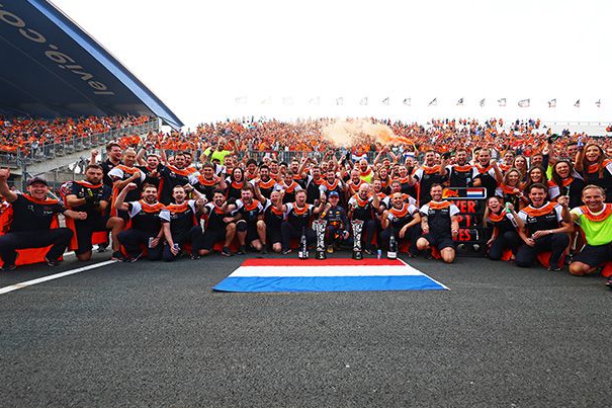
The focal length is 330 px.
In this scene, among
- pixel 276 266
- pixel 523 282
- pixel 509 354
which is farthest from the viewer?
pixel 276 266

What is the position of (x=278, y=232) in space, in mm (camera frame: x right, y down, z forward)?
(-513, 530, 6275)

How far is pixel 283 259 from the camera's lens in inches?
215

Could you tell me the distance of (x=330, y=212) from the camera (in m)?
5.81

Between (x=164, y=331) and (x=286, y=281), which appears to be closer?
(x=164, y=331)

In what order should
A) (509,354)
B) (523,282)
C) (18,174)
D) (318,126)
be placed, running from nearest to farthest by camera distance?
(509,354) → (523,282) → (18,174) → (318,126)

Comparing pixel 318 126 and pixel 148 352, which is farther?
pixel 318 126

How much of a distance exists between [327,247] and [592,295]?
3720 millimetres

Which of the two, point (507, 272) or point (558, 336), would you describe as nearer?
point (558, 336)

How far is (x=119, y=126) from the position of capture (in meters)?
27.0

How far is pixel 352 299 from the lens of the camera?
3310 mm

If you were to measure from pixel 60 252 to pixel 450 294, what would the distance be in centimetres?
539

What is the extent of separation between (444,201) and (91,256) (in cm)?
601

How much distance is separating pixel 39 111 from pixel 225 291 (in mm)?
39202

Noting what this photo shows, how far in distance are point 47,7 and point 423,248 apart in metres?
27.3

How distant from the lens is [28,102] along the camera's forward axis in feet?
103

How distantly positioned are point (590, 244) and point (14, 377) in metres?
5.97

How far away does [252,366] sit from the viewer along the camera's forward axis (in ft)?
6.70

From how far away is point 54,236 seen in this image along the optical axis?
4949 mm

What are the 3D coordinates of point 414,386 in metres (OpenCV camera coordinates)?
(0.59, 0.99, 1.82)

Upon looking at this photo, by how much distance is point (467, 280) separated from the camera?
402 centimetres

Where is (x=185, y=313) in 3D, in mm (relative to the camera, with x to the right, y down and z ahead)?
(-1058, 959, 2948)

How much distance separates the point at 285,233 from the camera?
240 inches
